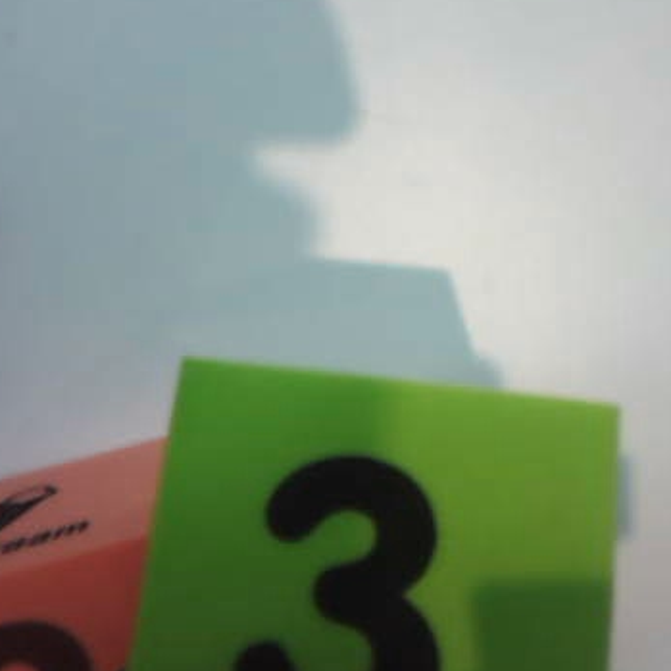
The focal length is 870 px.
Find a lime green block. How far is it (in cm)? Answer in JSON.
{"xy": [379, 589], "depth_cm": 8.9}
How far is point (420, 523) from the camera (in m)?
0.091
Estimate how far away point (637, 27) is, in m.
0.166
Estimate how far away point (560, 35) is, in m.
0.164
